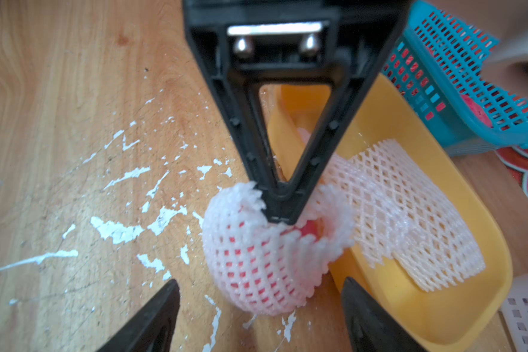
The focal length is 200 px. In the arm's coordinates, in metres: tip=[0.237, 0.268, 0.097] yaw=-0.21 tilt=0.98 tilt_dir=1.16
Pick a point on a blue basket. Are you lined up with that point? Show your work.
Blue basket: at (432, 67)
Where the gripper would land if lowered straight down: (256, 289)
Gap right in the picture ≈ 0.167 m
Gap up in the picture ≈ 0.184 m
Picture right, in the arm's axes = (cos(yaw), sin(yaw)) = (cos(-0.21), sin(-0.21)) = (0.978, -0.208)
Picture up, in the arm's axes = (-sin(yaw), cos(yaw)) = (0.208, 0.978)
Move = gap right * picture right + gap up * picture up = 0.167 * (0.978, -0.208) + 0.184 * (0.208, 0.978) = (0.202, 0.145) m
Target = tip + move = (0.237, 0.268) + (0.202, 0.145) = (0.439, 0.413) m
Length of the move = sqrt(0.202^2 + 0.145^2) = 0.249 m
Lined up (within 0.02 m)? 0.249 >= 0.02, so no
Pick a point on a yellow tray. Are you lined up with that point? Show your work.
Yellow tray: at (446, 316)
Where the gripper would land if lowered straight down: (256, 289)
Gap right in the picture ≈ 0.168 m
Gap up in the picture ≈ -0.016 m
Picture right, in the arm's axes = (cos(yaw), sin(yaw)) = (cos(-0.21), sin(-0.21)) = (0.978, -0.208)
Picture up, in the arm's axes = (-sin(yaw), cos(yaw)) = (0.208, 0.978)
Move = gap right * picture right + gap up * picture up = 0.168 * (0.978, -0.208) + (-0.016) * (0.208, 0.978) = (0.161, -0.051) m
Target = tip + move = (0.237, 0.268) + (0.161, -0.051) = (0.398, 0.217) m
Length of the move = sqrt(0.161^2 + (-0.051)^2) = 0.169 m
Lined up (within 0.02 m)? 0.169 >= 0.02, so no
